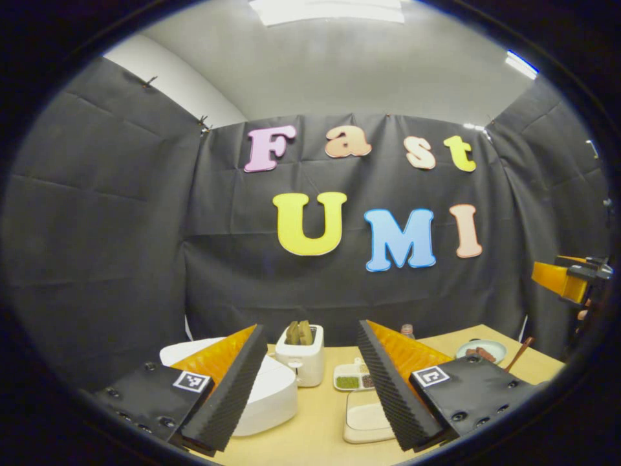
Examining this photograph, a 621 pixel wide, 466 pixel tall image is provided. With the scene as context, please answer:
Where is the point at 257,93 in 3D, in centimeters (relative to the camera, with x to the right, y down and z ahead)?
(-75.1, -227.7, 225.4)

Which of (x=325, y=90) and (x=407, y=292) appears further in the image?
(x=325, y=90)

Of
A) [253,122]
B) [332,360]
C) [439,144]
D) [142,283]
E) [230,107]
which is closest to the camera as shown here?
[332,360]

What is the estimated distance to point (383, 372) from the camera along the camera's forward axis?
0.077 metres

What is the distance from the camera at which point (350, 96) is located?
7.121 feet

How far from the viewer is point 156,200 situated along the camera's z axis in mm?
848

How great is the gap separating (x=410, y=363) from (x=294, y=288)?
2.895ft

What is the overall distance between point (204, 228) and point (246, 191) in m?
0.326

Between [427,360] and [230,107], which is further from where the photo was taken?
[230,107]

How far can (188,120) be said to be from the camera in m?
1.024

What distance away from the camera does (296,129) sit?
1093 millimetres

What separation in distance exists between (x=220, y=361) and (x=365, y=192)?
38.00 inches

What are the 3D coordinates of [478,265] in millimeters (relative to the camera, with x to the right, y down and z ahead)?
(815, 176, 746)

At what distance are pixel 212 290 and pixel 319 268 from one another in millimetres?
572

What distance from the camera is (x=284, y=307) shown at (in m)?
0.919

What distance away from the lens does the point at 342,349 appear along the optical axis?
0.702m

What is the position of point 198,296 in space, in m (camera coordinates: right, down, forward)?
(-0.604, 0.385, 0.948)

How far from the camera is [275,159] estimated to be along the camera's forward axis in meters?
1.078

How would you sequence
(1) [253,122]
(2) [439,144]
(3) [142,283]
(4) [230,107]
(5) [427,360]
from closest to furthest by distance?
(5) [427,360]
(3) [142,283]
(2) [439,144]
(1) [253,122]
(4) [230,107]

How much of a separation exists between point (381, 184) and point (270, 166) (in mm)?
605

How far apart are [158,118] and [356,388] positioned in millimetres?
1649

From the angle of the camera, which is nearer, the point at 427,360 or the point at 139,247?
the point at 427,360

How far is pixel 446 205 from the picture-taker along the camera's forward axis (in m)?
0.858
